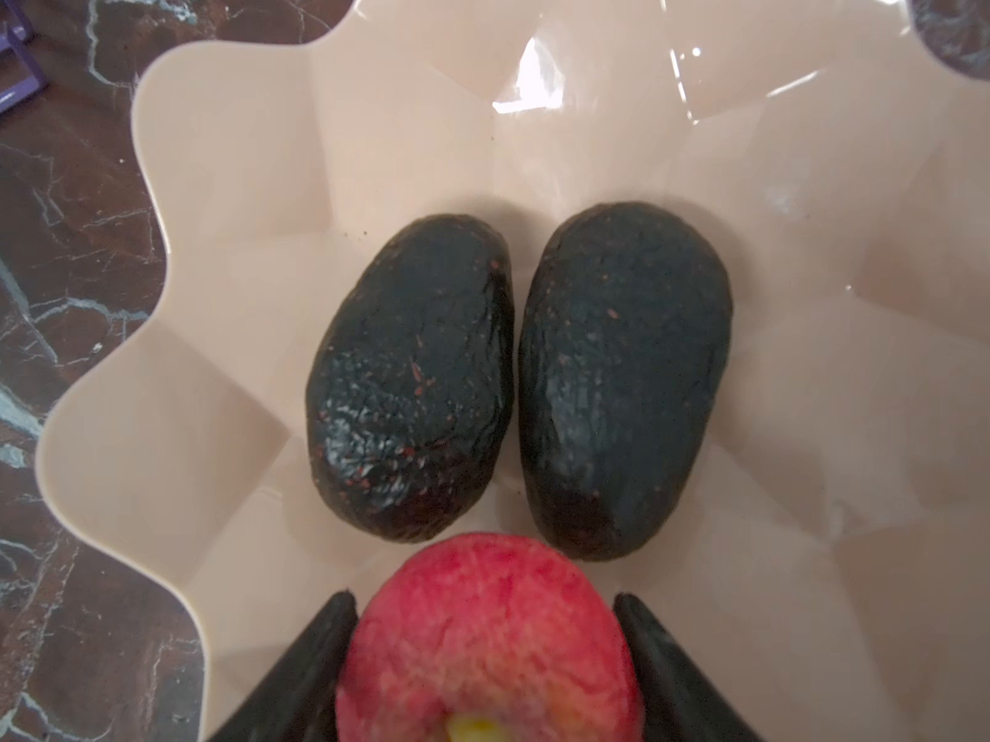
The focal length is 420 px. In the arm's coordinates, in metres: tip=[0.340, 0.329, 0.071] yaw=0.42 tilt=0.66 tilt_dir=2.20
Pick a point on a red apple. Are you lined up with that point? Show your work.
Red apple: at (491, 635)
Where the gripper would land if it went straight down: (474, 611)
Error right in the image ≈ 0.007 m
Error up in the image ≈ 0.003 m
Image right, in the arm's axes = (cos(yaw), sin(yaw)) = (cos(0.42), sin(0.42)) = (0.913, 0.408)
Image up, in the arm's axes = (-sin(yaw), cos(yaw)) = (-0.408, 0.913)
Move = error right × image right + error up × image up = 0.007 × (0.913, 0.408) + 0.003 × (-0.408, 0.913) = (0.005, 0.006) m
Goal = tip + move = (0.340, 0.329) + (0.005, 0.006) = (0.345, 0.335) m
Length of the move = √(0.005² + 0.006²) = 0.008 m
Lined up (within 0.02 m)? 0.008 < 0.02, so yes
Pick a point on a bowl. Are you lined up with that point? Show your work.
Bowl: at (222, 257)
Where the gripper would land if it went straight down: (474, 611)
Error right in the image ≈ -0.079 m
Error up in the image ≈ 0.088 m
Image right, in the arm's axes = (cos(yaw), sin(yaw)) = (cos(0.42), sin(0.42)) = (0.913, 0.408)
Image up, in the arm's axes = (-sin(yaw), cos(yaw)) = (-0.408, 0.913)
Move = error right × image right + error up × image up = -0.079 × (0.913, 0.408) + 0.088 × (-0.408, 0.913) = (-0.108, 0.048) m
Goal = tip + move = (0.340, 0.329) + (-0.108, 0.048) = (0.232, 0.377) m
Length of the move = √((-0.108)² + 0.048²) = 0.118 m
Lined up (within 0.02 m)? 0.118 ≥ 0.02, so no
